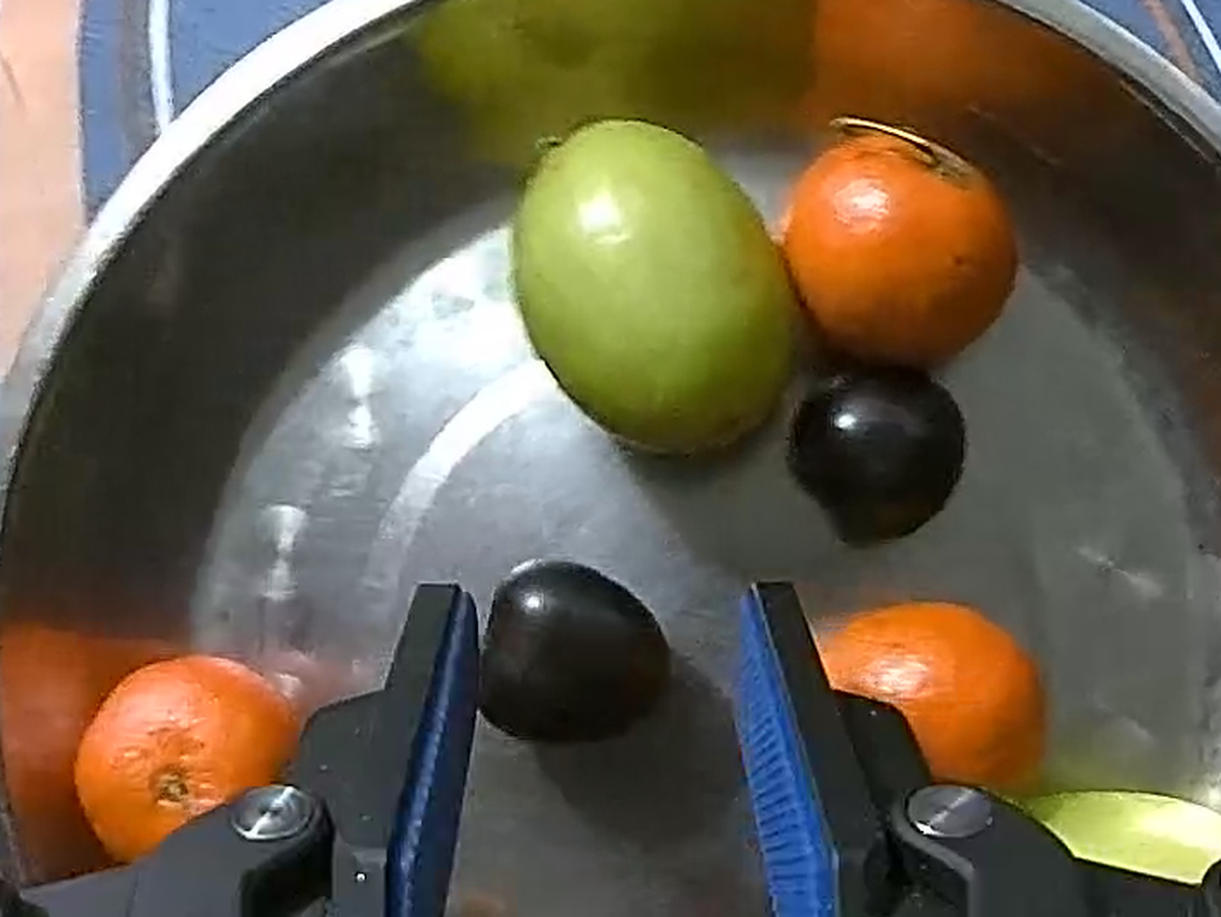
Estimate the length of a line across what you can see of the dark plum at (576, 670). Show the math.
Real size ≈ 2.7 cm
Edge pixels: (576, 563), (576, 744)
Size in pixels = 744 - 563 = 181 px
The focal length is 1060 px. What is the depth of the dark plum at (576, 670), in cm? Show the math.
Distance = focal length * real size / size in pixels = 1060 * 2.7 / 181 = 15.8 cm
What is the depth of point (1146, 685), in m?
0.153
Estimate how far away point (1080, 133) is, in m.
0.157
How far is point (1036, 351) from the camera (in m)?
0.169
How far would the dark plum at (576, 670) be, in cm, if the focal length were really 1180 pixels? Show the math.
Distance = focal length * real size / size in pixels = 1180 * 2.7 / 181 = 17.6 cm
